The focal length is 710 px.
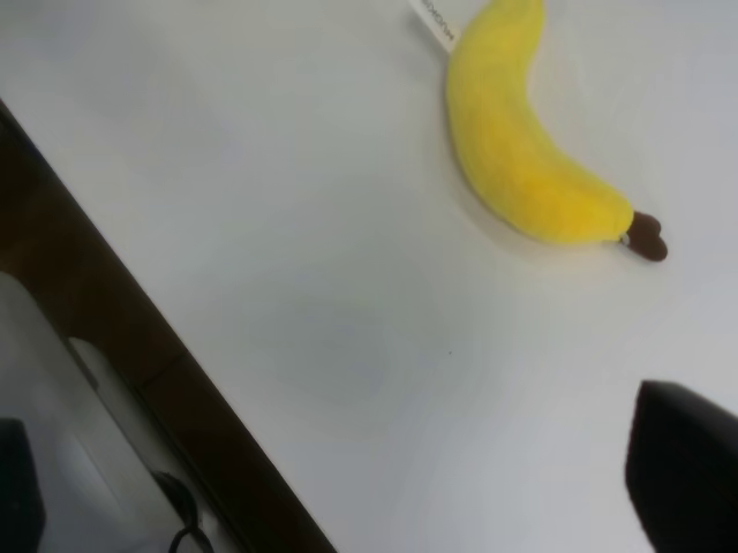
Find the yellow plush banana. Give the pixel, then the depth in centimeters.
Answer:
[513, 138], 33.9 centimeters

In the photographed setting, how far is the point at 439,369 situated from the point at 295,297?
83 mm

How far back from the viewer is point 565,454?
0.328 m

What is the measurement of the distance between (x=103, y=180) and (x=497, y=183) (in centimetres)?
21.8

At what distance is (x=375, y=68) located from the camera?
0.414 metres

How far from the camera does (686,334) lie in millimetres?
347

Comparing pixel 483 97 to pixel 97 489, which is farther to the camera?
pixel 97 489

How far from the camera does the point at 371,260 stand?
369 mm

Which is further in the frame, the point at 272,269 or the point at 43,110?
the point at 43,110

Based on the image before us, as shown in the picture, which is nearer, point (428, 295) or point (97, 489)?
point (428, 295)

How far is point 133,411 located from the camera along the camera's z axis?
0.699 metres

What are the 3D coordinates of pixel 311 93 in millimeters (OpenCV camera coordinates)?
(-37, -114, 410)

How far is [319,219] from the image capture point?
0.380m

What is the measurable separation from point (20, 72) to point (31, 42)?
2.3cm

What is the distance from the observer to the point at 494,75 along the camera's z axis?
35.7 centimetres

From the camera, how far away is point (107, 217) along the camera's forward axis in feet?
1.271

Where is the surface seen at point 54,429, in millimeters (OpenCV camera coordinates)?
(-233, 100, 517)

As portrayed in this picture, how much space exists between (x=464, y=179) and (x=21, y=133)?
0.865 ft
